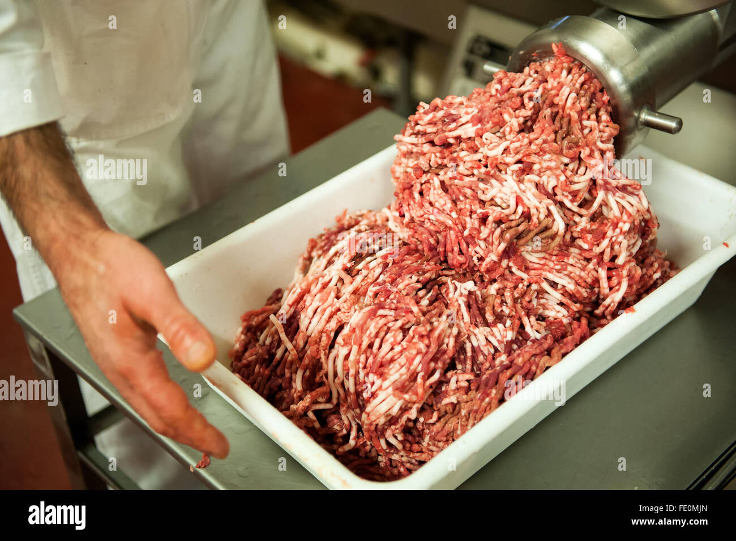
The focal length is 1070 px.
Prompt: Estimate the distance between the camera and the ground meat. Measure in inches. Digits only.
Response: 34.9

